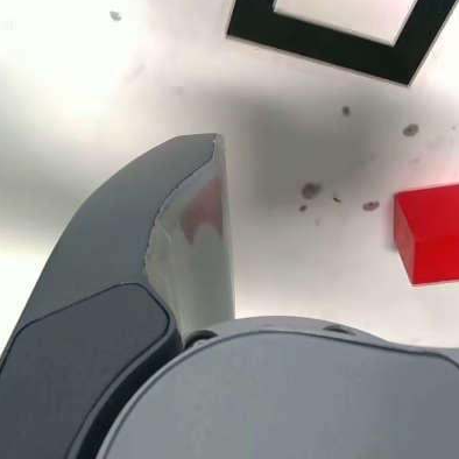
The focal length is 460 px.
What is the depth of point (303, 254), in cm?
30.5
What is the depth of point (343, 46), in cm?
21.8
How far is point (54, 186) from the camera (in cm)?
27.8
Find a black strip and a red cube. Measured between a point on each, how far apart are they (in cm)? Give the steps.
Black strip: at (256, 22), depth ≈ 21.3 cm
Red cube: at (443, 228), depth ≈ 24.0 cm
Offset in the image plane ≈ 14.2 cm
Depth offset = 24.0 − 21.3 = 2.7 cm
Total distance = √(offset in the image plane² + depth offset²) = √(14.2² + 2.7²) = 14.5 cm
